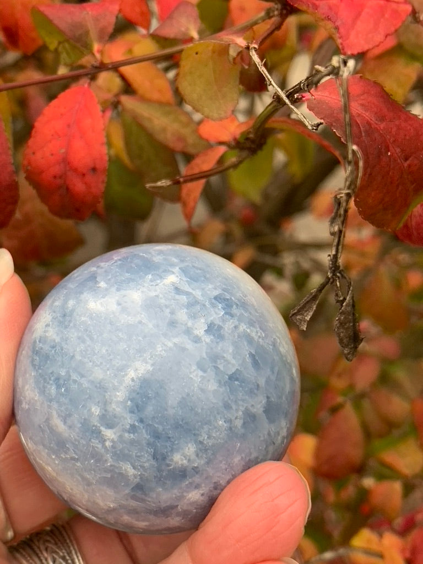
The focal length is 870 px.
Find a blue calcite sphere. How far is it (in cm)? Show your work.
Location: (155, 386)
Edge pixels: (60, 494), (249, 278)
Span in the image = sqrt((249 - 60)^2 + (494 - 278)^2) = 287 px
Physical span: about 7.1 cm
Distance = focal length * physical span / span in the image = 870 * 7.1 / 287 = 21.5 cm
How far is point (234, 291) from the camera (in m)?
0.224
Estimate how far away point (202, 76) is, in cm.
22.0
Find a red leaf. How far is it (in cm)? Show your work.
Location: (69, 154)
Edge pixels: (65, 216), (72, 87)
Span in the image = sqrt((72 - 65)^2 + (216 - 87)^2) = 129 px
Physical span: about 3.5 cm
Distance = focal length * physical span / span in the image = 870 * 3.5 / 129 = 23.6 cm
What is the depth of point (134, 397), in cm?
20.8
